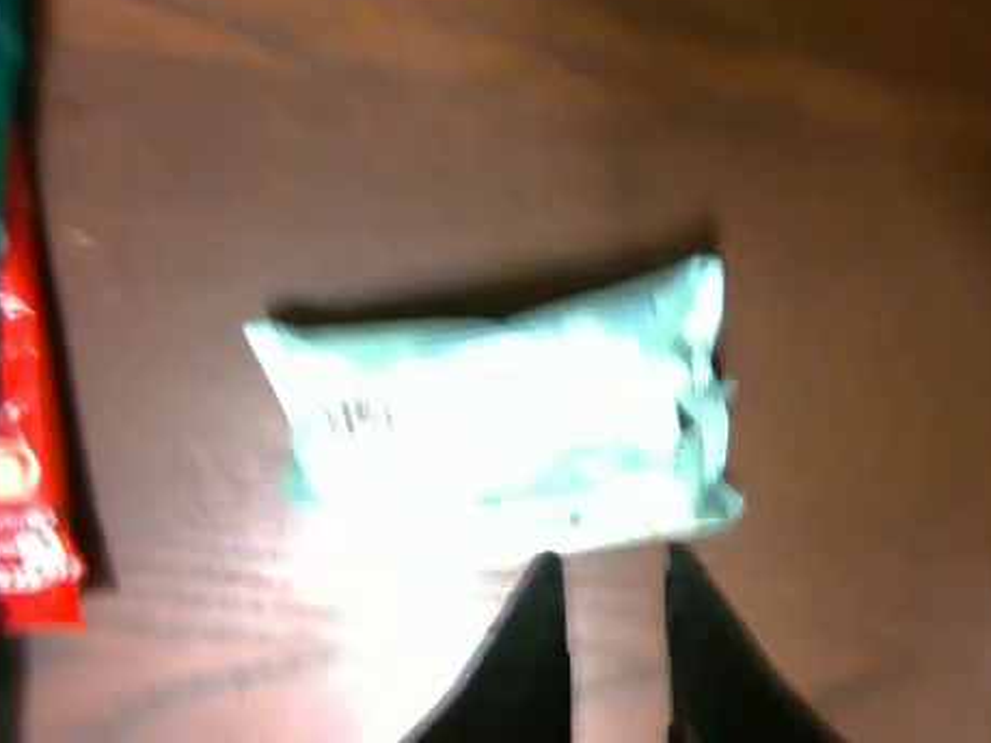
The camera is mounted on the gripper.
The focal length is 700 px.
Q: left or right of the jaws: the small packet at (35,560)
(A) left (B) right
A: A
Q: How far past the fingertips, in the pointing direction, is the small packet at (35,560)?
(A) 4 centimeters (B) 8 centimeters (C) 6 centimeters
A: B
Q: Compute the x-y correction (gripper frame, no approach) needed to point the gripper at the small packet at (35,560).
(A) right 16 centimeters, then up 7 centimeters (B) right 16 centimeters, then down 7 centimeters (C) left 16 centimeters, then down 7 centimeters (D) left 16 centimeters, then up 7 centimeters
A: C
